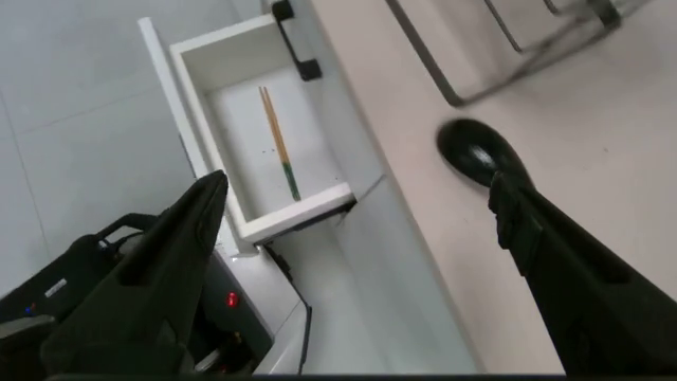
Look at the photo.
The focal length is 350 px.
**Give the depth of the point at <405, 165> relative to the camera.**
Maybe 0.229 meters.

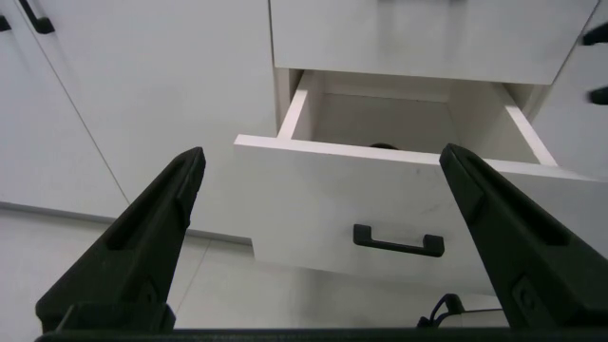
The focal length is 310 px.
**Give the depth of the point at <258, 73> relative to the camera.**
Maybe 0.458 meters.

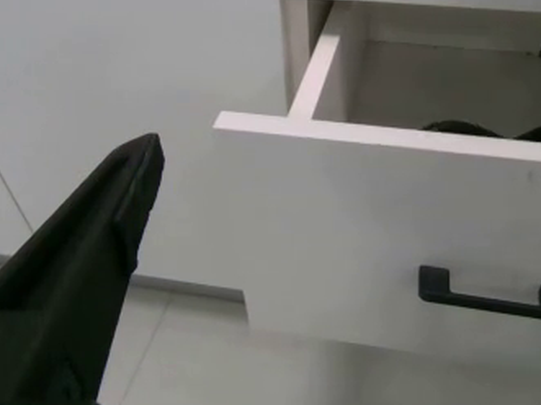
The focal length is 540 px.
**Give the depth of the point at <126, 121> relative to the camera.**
Maybe 0.584 meters.

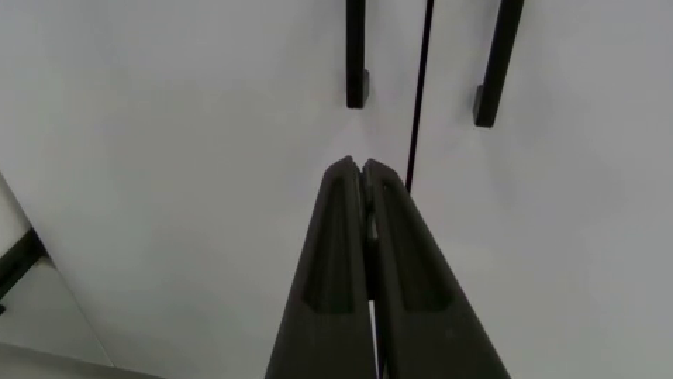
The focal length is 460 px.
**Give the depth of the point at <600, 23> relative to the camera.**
Maybe 0.248 meters.

